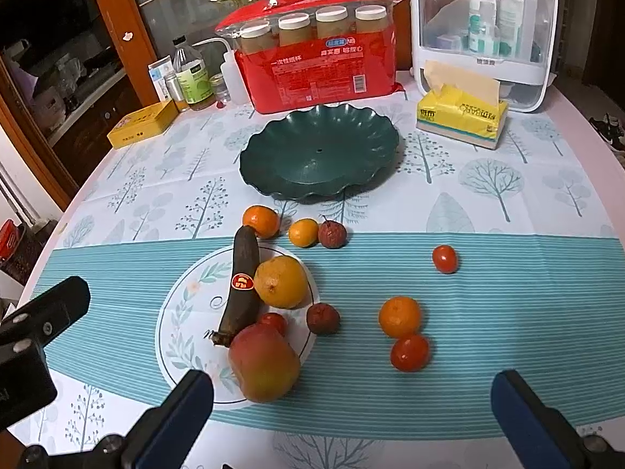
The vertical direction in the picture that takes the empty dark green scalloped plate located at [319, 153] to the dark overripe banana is down.
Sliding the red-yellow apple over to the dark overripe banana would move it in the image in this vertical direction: up.
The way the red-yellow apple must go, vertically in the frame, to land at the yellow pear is up.
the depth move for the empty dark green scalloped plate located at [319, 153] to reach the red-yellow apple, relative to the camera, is closer
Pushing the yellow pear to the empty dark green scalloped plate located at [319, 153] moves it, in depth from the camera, farther
